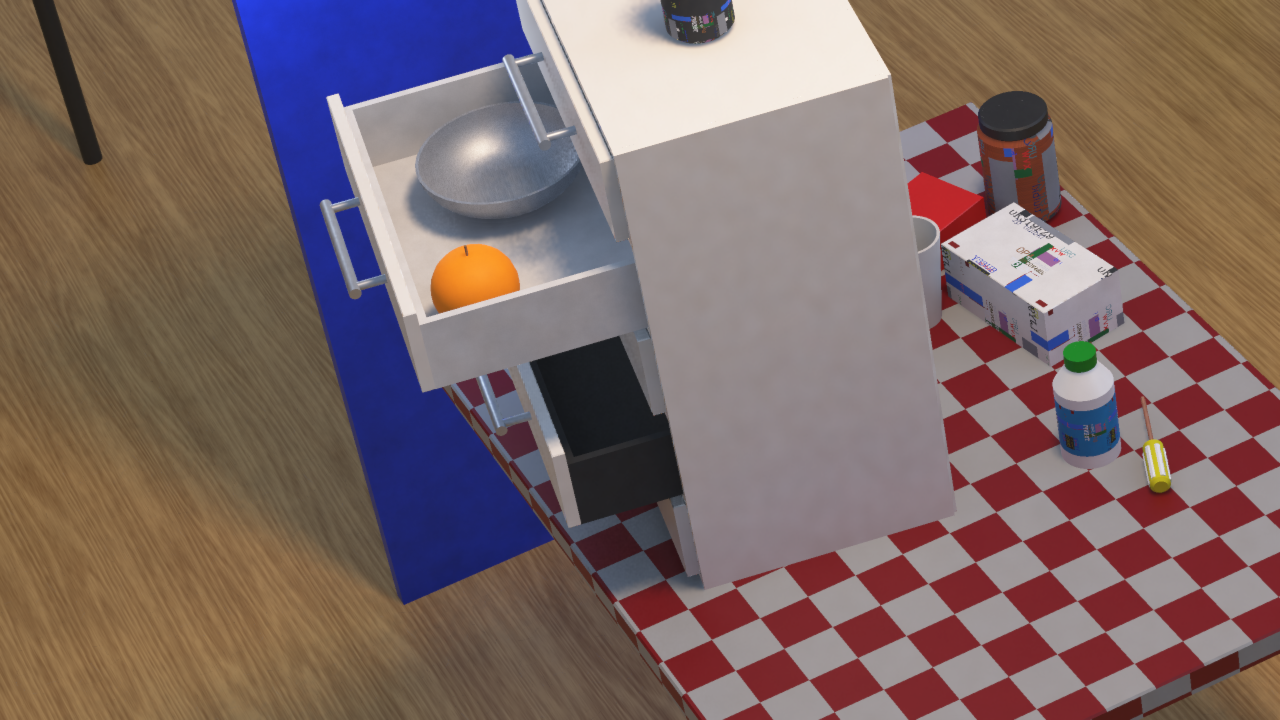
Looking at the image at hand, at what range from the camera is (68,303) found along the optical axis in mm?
5044

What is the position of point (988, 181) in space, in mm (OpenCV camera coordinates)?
(349, -179, 3746)

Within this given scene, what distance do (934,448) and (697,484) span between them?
0.223 m

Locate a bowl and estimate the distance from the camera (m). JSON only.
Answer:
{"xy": [496, 162], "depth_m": 3.471}

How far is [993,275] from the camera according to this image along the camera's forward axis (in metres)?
3.604

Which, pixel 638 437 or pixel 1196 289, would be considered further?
pixel 1196 289

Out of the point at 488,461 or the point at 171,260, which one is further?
the point at 171,260

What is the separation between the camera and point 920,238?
11.983 feet

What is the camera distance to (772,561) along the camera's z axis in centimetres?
342.1

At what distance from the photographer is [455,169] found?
3459mm

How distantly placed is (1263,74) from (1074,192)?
0.342 m

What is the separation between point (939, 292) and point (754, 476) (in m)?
0.388

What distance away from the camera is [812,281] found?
3.247m

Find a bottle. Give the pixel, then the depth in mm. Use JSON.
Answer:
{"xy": [1086, 409], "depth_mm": 3419}

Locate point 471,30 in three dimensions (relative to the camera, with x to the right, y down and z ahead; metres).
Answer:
(-0.183, -0.358, 4.063)

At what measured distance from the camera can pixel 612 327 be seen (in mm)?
3240

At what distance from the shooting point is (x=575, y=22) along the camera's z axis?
10.797ft

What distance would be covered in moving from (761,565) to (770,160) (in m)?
0.441

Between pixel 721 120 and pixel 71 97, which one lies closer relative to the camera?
pixel 721 120
